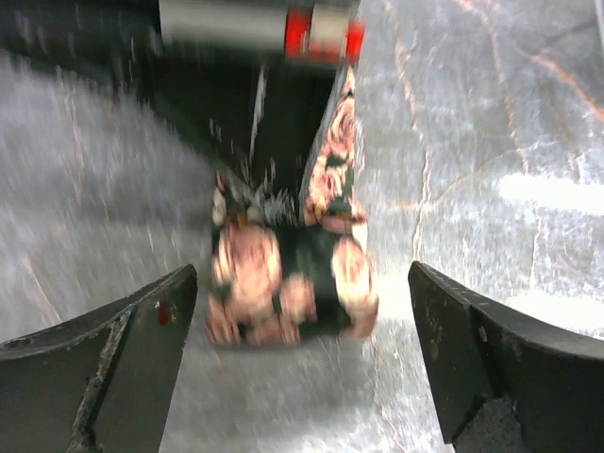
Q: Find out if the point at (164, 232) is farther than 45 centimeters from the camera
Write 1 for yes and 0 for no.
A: 0
